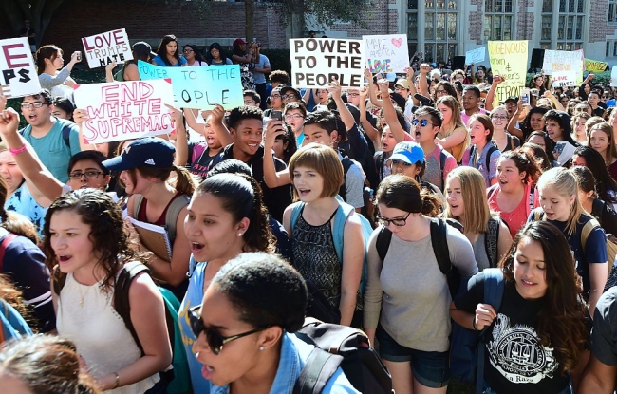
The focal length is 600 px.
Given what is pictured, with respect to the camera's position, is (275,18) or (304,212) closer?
(304,212)

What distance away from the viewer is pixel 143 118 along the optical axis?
5.31 meters

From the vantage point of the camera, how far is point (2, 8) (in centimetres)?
1969

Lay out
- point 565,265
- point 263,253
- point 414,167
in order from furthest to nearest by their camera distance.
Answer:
point 414,167 > point 565,265 > point 263,253

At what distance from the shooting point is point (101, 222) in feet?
8.16

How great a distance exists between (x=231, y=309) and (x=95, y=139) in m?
3.79

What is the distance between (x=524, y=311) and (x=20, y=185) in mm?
3252

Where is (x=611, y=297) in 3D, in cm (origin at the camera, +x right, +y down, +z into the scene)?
(122, 41, 241)

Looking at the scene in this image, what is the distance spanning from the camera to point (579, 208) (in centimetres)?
359

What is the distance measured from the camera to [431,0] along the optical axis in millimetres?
25844

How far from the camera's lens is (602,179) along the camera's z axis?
15.3ft

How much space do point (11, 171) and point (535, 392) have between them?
11.2ft

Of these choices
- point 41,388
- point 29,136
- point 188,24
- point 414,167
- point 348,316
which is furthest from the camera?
point 188,24

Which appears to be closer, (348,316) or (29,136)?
(348,316)

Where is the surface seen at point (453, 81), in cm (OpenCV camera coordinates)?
(294, -235, 1214)

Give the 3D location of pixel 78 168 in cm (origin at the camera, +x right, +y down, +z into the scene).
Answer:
(-143, -18, 372)

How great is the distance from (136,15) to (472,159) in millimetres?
19006

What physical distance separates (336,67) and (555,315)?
4558mm

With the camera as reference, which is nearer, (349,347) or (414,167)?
(349,347)

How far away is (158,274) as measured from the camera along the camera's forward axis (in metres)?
3.06

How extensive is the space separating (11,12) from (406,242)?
19.7m

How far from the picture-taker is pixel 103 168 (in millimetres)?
3732

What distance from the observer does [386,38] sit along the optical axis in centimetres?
923
